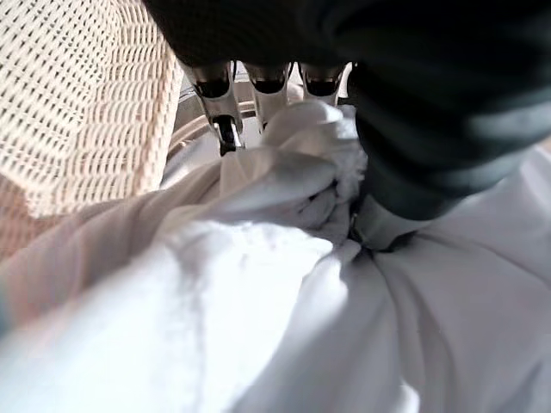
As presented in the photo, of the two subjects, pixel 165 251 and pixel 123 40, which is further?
pixel 123 40

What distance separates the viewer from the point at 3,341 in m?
0.048

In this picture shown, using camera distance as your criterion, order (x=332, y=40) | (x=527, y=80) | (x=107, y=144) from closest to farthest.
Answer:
(x=527, y=80)
(x=332, y=40)
(x=107, y=144)

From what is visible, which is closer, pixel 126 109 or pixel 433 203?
pixel 433 203

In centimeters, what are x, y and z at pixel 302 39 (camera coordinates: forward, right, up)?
(6.2, 0.5, 4.2)

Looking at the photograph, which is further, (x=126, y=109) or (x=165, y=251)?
(x=126, y=109)

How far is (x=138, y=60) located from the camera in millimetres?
289

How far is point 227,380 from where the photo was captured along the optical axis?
0.060 meters

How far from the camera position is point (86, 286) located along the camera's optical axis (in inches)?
3.15

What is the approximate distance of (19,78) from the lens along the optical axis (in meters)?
0.212

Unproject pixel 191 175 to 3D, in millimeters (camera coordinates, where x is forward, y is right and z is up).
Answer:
(112, -37, 19)

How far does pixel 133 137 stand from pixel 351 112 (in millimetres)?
216

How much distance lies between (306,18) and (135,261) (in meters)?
0.066

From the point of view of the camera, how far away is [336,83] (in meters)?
0.102

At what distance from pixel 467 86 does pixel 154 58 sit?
0.338 m

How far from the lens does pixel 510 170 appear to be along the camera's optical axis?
56mm

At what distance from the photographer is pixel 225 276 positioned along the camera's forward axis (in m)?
0.077

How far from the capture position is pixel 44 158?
234 mm

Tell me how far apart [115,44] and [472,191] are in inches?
14.44

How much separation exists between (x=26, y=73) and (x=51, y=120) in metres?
0.038

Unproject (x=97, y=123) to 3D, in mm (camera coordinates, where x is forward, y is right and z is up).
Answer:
(260, -176, 95)

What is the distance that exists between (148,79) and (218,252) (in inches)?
10.86

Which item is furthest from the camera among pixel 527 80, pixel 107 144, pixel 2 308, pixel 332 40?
pixel 107 144
